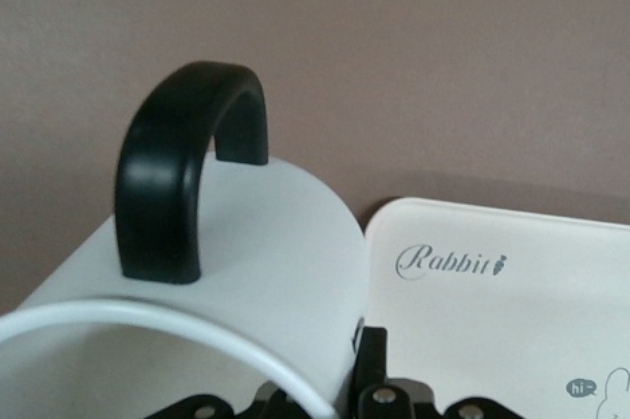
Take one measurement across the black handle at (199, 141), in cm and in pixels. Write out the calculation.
Actual size ≈ 5.4 cm
Endpoints: (122, 273), (243, 67)
Size in the image = sqrt((243 - 122)^2 + (273 - 67)^2) = 239 px
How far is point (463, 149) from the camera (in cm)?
39.3
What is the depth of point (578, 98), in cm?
41.0
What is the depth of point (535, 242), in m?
0.408
